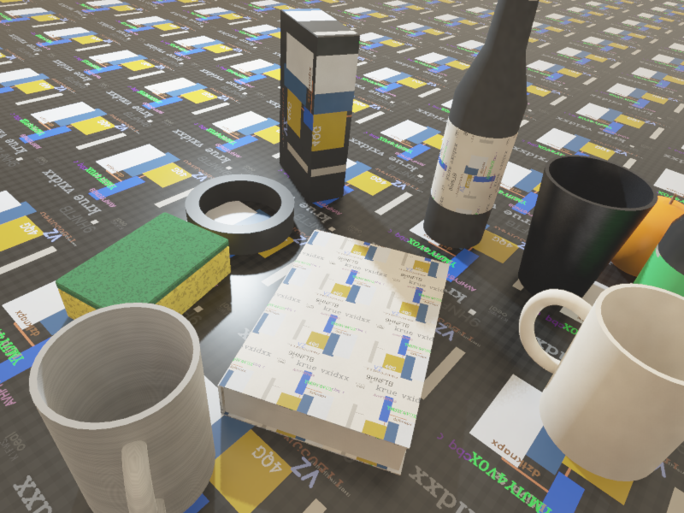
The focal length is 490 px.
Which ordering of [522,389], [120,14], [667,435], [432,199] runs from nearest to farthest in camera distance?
1. [667,435]
2. [522,389]
3. [432,199]
4. [120,14]

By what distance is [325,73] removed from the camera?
0.43 metres

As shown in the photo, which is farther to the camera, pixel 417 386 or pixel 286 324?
pixel 286 324

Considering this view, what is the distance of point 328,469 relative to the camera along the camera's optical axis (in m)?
0.29

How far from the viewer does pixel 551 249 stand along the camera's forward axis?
388mm

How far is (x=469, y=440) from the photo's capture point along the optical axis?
31.2 centimetres

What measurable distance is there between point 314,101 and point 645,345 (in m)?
0.32

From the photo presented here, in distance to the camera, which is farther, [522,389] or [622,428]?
[522,389]

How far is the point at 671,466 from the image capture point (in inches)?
12.22

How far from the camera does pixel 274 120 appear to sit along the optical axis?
654mm

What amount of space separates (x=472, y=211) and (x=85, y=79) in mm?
595

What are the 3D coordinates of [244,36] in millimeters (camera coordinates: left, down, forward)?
(186, -422, 935)

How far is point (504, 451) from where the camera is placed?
0.31 metres

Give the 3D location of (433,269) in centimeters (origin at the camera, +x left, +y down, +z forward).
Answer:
(-7.3, 1.1, 39.2)

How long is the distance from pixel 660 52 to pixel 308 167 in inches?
41.92

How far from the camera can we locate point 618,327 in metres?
0.32

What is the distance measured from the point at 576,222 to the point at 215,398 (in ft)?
0.94
